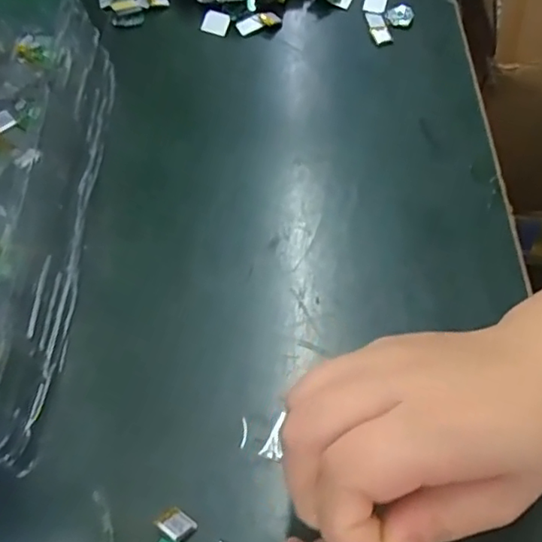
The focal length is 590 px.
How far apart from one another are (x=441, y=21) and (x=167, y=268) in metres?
0.318

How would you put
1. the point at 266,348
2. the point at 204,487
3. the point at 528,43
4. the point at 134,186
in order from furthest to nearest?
the point at 528,43
the point at 134,186
the point at 266,348
the point at 204,487

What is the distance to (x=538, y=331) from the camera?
24.3cm

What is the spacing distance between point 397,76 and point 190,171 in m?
0.178

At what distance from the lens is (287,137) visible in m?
0.436

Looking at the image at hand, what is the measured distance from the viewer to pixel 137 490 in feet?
1.015

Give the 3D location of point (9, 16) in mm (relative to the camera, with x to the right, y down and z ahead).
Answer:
(-182, -178, 423)

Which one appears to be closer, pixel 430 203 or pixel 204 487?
pixel 204 487

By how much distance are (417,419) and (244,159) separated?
28.8 cm

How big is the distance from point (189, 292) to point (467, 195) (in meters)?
0.197

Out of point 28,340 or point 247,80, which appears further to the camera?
point 247,80

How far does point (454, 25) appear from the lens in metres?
0.492

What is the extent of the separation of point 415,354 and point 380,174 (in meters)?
0.220

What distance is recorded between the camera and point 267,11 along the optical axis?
0.500 metres

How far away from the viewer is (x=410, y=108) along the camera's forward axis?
43.5cm

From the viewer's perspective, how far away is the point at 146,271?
0.392m

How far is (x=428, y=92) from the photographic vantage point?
1.454 feet

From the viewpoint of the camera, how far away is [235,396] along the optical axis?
0.331 metres

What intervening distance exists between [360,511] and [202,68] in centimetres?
38.7

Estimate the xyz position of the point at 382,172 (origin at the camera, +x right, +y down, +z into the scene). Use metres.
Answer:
(0.079, -0.070, 0.413)

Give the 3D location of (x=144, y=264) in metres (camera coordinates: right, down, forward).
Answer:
(-0.083, -0.005, 0.395)

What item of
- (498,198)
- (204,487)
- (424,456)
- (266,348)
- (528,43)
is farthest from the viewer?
(528,43)

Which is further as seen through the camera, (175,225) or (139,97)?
(139,97)
